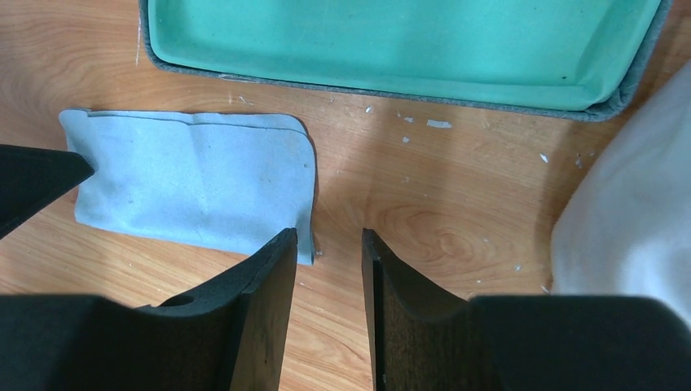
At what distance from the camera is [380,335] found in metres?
0.085

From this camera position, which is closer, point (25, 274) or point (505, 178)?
point (505, 178)

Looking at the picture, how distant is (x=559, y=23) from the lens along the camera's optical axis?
106 mm

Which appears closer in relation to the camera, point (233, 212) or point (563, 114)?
point (563, 114)

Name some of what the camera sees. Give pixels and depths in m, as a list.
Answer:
- cloth (187, 180): 0.169 m

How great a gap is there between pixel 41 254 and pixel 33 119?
96 mm

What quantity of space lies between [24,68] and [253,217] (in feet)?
0.459

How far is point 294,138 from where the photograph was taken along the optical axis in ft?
0.474

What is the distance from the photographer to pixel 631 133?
10.1 cm

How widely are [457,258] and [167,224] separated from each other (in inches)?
5.55

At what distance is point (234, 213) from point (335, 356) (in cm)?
9.3

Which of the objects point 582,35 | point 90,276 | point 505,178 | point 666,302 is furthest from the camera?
point 90,276

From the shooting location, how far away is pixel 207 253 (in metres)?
0.185

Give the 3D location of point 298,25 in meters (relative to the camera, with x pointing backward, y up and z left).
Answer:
(-0.128, 0.061, 0.016)

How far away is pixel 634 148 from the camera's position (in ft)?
0.313

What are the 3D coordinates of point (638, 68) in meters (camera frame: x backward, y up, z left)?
(-0.093, 0.033, -0.080)

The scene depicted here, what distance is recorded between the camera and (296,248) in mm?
148

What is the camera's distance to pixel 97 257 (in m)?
0.213
